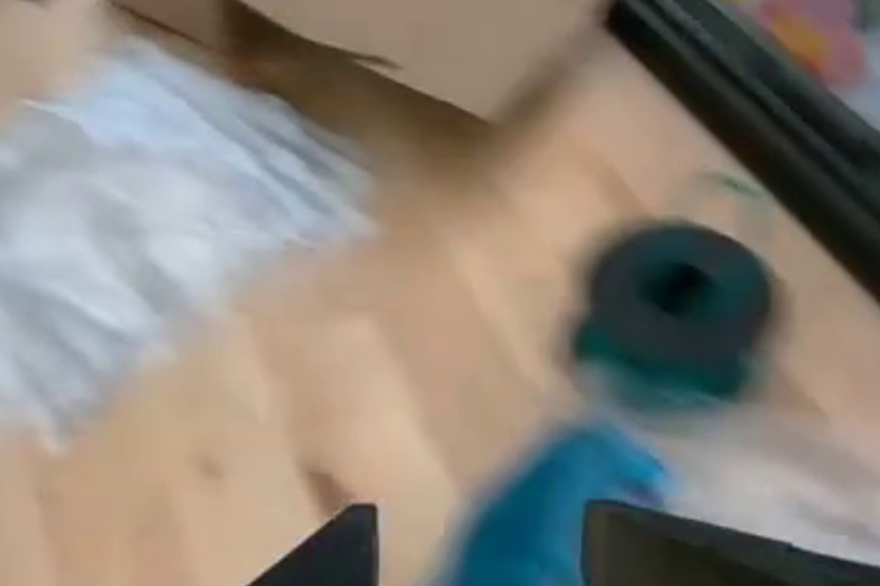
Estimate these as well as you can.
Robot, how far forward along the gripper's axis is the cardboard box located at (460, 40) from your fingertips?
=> 26.5 centimetres forward.
